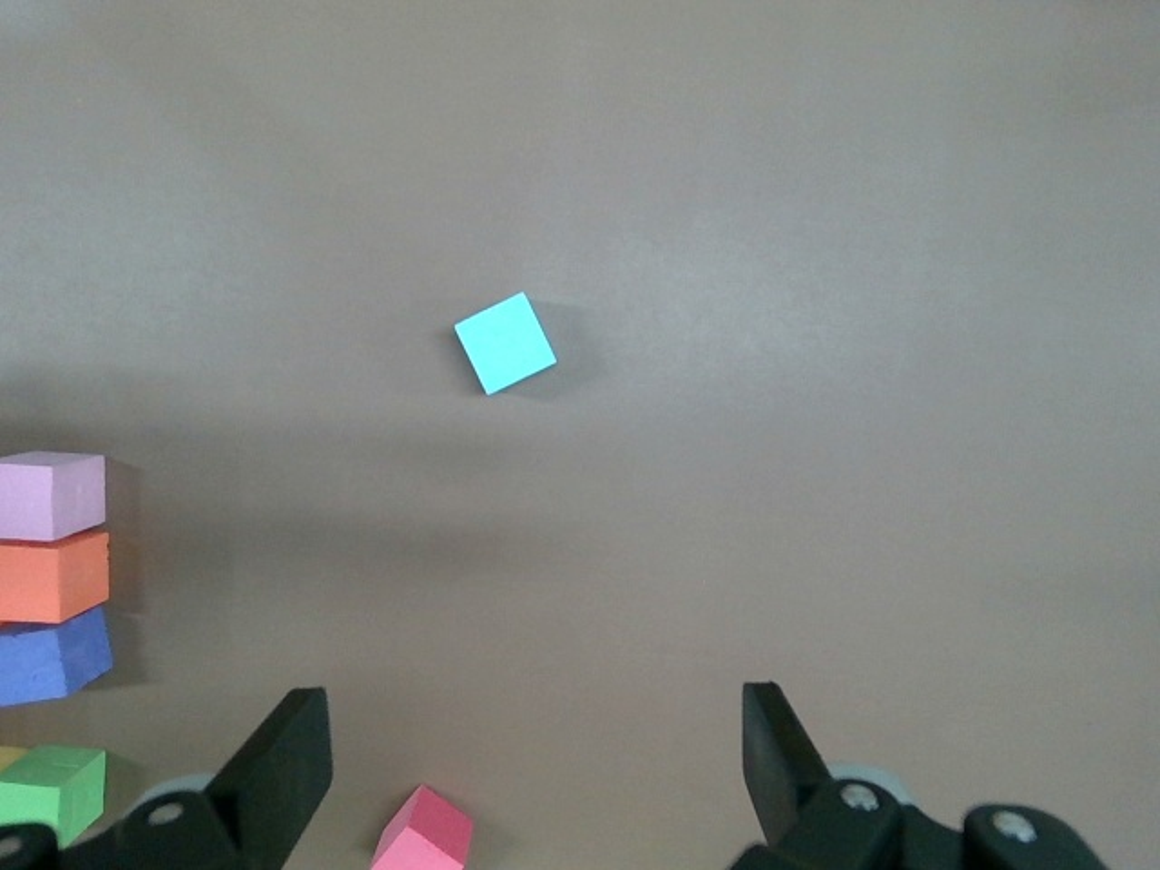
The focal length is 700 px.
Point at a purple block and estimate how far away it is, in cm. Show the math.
Location: (49, 490)
Edges: (52, 454), (52, 541)
Size in pixels = 541 - 454 = 87 px
Real size: about 7.2 cm
Depth = focal length * real size / size in pixels = 700 * 7.2 / 87 = 57.9 cm
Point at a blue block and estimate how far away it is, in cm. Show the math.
Location: (504, 343)
Edges: (488, 308), (523, 379)
Size in pixels = sqrt((523 - 488)^2 + (379 - 308)^2) = 79 px
Real size: about 6.0 cm
Depth = focal length * real size / size in pixels = 700 * 6.0 / 79 = 53.2 cm
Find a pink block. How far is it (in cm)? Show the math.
Location: (428, 832)
Edges: (386, 827), (472, 827)
Size in pixels = 472 - 386 = 86 px
Real size: about 7.4 cm
Depth = focal length * real size / size in pixels = 700 * 7.4 / 86 = 60.2 cm
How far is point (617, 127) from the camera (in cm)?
57.2
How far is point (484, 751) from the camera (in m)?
0.631
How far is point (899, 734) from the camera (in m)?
0.631
